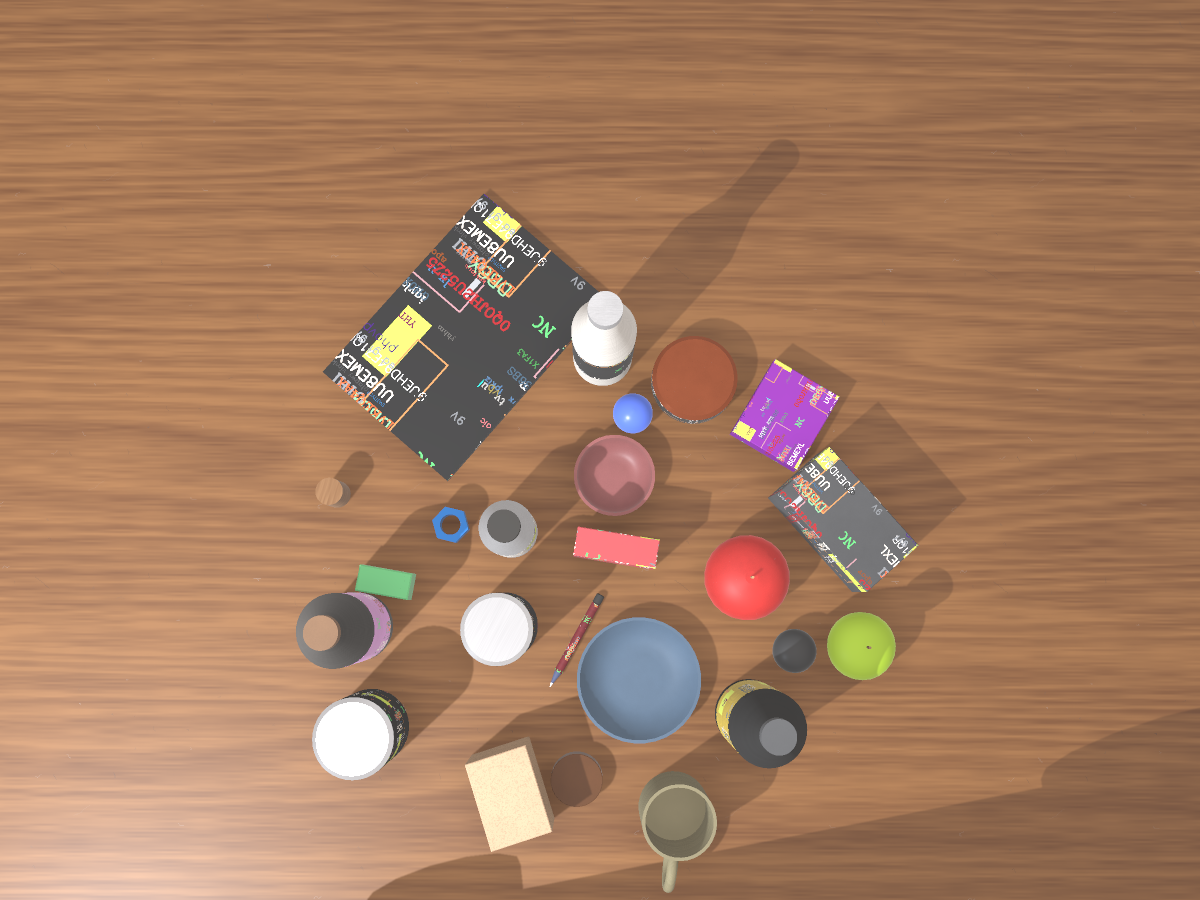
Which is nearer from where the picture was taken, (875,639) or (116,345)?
(875,639)

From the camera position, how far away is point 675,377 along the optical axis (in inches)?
51.01

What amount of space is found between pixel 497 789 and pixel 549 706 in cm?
11.2

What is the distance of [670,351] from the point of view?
129.8 centimetres

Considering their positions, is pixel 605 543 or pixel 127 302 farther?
pixel 127 302

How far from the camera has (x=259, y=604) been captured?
1.304 meters

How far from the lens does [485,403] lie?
1317 mm

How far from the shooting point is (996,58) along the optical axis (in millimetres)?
1369

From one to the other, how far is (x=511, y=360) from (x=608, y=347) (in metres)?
0.181

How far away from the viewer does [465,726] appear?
1293mm

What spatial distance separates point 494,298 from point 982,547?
553 millimetres

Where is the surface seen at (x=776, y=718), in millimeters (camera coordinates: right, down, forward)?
(148, 225, 1097)

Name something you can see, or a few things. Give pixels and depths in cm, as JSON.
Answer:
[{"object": "can", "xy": [360, 734], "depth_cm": 118.3}]

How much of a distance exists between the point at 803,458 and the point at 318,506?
1.599ft

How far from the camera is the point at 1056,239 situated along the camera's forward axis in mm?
1350

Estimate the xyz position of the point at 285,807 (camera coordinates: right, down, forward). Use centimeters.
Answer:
(-30.8, 35.1, 128.3)

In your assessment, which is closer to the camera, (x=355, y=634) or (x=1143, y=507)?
(x=355, y=634)

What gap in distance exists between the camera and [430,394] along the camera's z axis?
1318mm
